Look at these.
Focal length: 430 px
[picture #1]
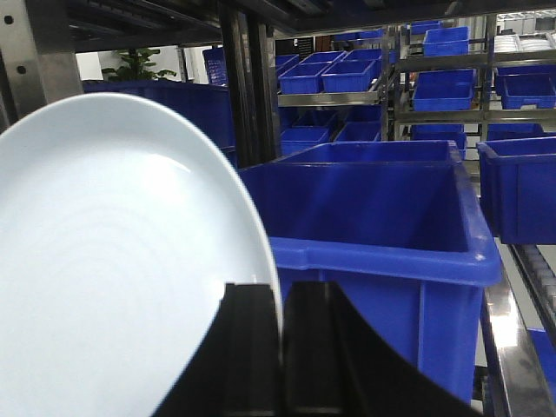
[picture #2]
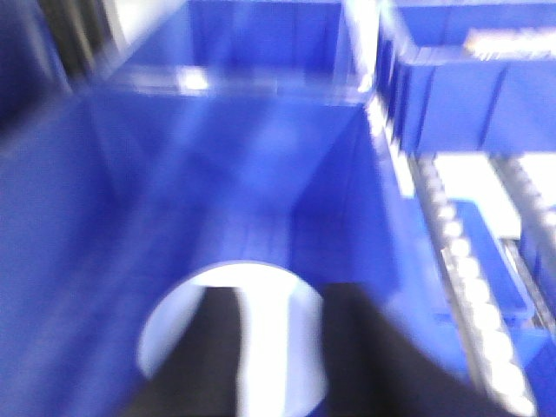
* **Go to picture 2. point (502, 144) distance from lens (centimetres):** 69.3
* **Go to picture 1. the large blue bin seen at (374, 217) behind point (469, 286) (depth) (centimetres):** 45.1
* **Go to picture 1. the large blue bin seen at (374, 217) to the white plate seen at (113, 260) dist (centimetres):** 60.0
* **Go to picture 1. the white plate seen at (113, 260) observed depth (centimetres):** 16.9
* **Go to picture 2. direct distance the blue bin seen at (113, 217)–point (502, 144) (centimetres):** 59.9
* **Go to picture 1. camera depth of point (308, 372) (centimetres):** 8.5
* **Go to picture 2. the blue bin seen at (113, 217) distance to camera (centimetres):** 56.4
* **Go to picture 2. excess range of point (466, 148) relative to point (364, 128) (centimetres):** 23.6
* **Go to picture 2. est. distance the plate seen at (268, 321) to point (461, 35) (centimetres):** 73.5
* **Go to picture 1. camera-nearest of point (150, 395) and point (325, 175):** point (150, 395)
